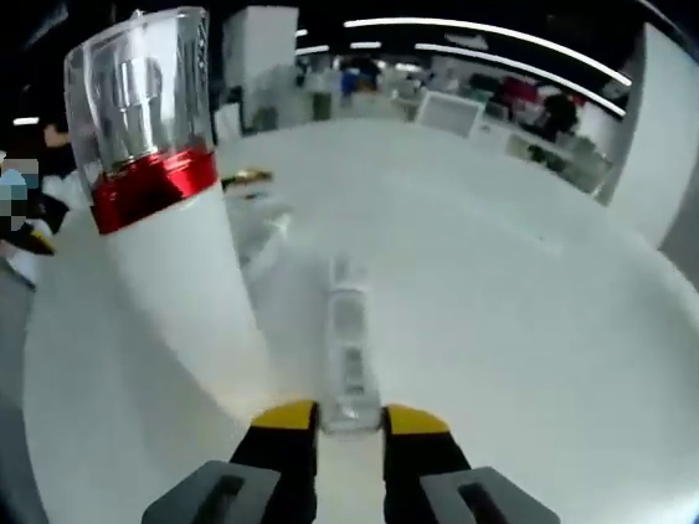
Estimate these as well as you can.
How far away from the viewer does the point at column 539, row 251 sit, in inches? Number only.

10

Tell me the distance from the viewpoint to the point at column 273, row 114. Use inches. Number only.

129

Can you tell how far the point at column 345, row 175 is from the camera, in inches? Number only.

15

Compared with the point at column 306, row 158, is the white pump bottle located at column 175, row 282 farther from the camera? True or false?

False.

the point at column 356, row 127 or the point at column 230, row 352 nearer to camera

point at column 230, row 352

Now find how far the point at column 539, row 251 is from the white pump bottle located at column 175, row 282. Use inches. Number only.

13

